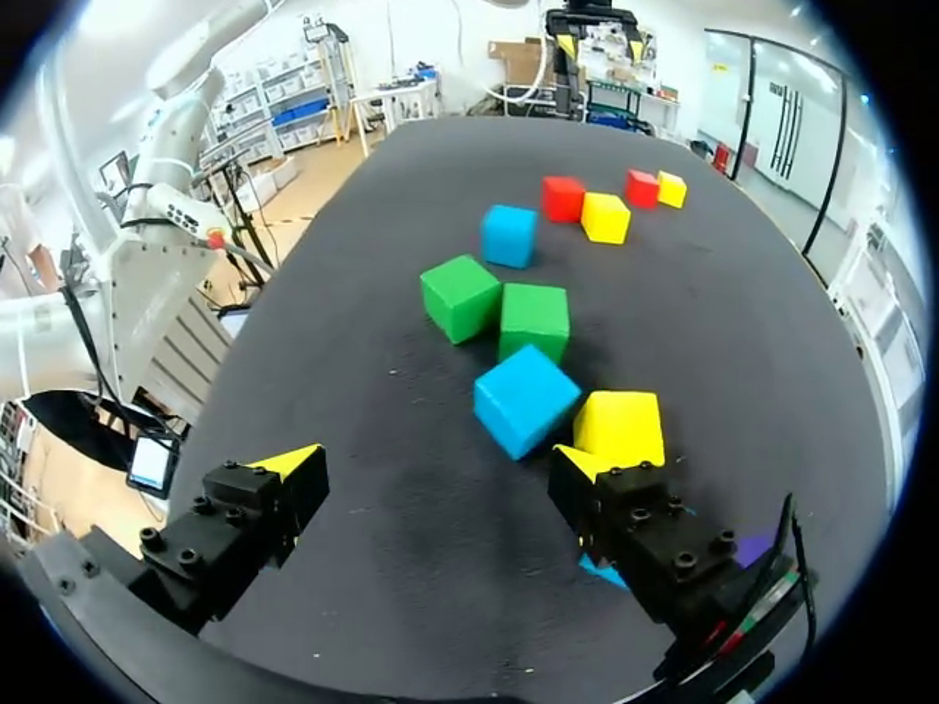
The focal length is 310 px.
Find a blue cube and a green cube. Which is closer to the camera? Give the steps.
Blue cube: at (525, 395), depth ≈ 11.0 cm
Green cube: at (461, 292), depth ≈ 14.7 cm
Depths: 11.0 < 14.7
Closer to the camera: blue cube
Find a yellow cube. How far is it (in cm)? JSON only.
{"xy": [605, 219], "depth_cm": 19.9}
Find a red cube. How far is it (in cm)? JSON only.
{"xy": [562, 194], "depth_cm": 21.6}
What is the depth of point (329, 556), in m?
0.101
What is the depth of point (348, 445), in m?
0.134
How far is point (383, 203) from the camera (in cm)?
28.3
